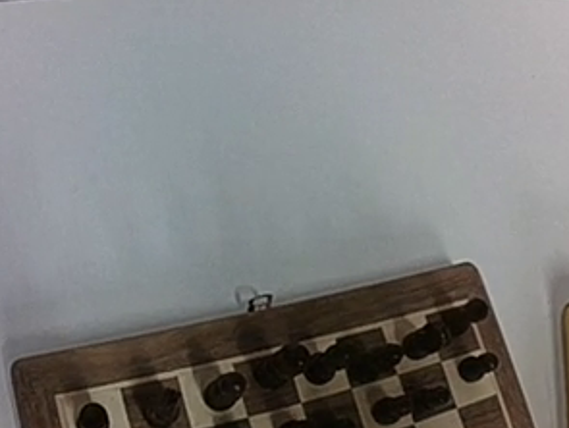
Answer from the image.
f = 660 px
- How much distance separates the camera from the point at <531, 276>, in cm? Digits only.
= 45.7
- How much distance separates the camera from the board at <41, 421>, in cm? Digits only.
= 30.1
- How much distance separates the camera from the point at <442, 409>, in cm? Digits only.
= 36.5
